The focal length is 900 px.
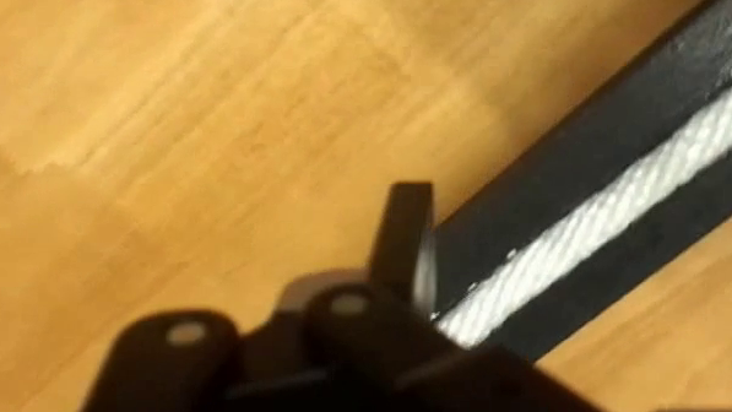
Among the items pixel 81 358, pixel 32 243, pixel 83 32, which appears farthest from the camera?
pixel 81 358

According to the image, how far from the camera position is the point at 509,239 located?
1.117ft

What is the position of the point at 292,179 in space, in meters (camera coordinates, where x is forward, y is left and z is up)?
(0.411, 0.032, 0.012)

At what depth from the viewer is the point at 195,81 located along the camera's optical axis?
396mm

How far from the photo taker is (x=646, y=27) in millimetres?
345

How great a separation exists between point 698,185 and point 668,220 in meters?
0.018

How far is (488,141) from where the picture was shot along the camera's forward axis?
0.383 meters

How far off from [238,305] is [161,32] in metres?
0.137

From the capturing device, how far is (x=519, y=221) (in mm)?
336

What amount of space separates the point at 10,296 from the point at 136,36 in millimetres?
157

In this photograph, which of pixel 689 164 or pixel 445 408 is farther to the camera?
pixel 689 164

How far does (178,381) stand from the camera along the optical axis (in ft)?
0.343

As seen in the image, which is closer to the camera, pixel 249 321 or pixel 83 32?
pixel 83 32

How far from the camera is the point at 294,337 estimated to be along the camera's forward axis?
4.68 inches

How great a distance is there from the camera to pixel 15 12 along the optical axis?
0.395m

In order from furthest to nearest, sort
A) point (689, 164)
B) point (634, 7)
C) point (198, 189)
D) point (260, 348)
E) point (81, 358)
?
point (81, 358) > point (198, 189) > point (634, 7) > point (689, 164) > point (260, 348)

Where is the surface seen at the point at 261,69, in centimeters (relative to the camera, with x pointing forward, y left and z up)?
(38.7, 4.3, 5.8)

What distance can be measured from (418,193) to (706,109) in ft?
0.614

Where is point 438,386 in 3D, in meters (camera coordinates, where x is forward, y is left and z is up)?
(0.094, -0.008, -0.018)

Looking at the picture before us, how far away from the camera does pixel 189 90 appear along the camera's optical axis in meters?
0.398

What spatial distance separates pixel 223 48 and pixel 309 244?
99mm

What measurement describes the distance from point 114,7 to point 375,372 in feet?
1.038

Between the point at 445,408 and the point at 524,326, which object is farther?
the point at 524,326
